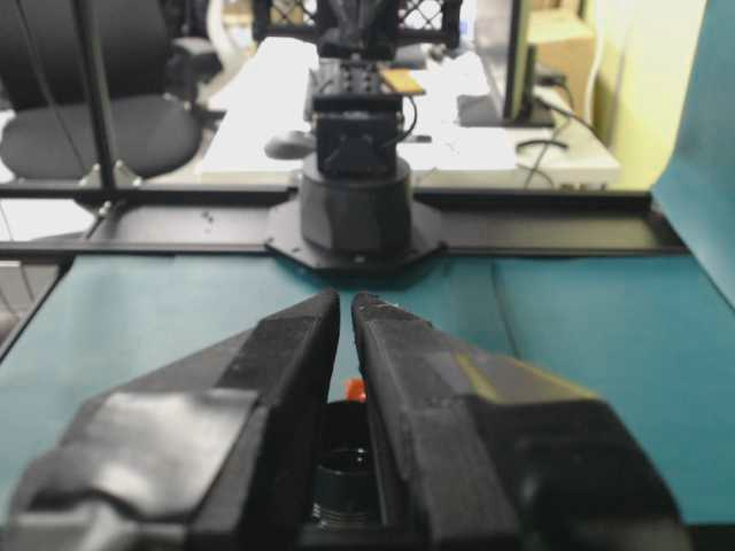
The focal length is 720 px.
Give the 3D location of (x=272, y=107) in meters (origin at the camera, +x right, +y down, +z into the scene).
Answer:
(-0.208, -0.385, 1.368)

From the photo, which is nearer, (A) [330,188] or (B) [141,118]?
(A) [330,188]

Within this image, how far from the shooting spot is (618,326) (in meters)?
0.694

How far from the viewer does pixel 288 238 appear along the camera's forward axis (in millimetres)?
784

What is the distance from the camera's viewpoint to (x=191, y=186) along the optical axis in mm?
936

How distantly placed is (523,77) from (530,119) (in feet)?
0.273

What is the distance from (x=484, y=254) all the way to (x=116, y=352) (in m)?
0.406

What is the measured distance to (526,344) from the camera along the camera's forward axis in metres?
0.661

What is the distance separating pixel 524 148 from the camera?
3.877 feet

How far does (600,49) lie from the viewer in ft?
6.409

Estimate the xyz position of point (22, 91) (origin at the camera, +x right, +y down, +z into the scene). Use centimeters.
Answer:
(-84.6, -51.4, 167.4)

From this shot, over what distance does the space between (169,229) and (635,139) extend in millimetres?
1364

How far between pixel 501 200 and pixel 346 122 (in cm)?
34.9

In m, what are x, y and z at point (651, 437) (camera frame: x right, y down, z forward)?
(0.210, 0.101, 0.557)

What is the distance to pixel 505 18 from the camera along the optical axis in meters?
1.227

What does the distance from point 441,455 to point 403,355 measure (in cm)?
2.5

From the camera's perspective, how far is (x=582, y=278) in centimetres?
77.8

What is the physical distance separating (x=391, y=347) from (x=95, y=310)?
67.8cm

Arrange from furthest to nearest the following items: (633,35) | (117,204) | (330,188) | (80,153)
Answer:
(633,35), (80,153), (117,204), (330,188)

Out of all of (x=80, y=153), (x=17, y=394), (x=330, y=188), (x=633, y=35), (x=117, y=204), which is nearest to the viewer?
(x=17, y=394)

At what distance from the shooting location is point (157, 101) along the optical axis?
183.7 centimetres

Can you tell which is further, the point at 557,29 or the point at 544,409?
the point at 557,29

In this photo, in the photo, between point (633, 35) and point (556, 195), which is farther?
point (633, 35)
